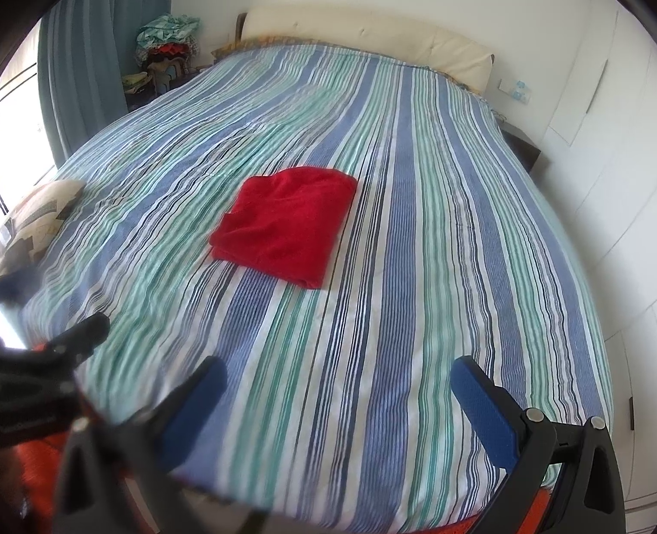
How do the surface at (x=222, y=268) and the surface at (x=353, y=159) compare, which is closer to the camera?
the surface at (x=222, y=268)
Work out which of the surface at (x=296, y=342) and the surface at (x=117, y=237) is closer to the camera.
the surface at (x=296, y=342)
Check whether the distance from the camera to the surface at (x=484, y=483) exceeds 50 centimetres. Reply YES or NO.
NO
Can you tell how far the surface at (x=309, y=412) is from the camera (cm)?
26.1 centimetres
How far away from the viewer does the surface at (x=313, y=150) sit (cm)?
61.6 centimetres
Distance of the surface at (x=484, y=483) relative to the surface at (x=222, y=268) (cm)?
47.5 centimetres
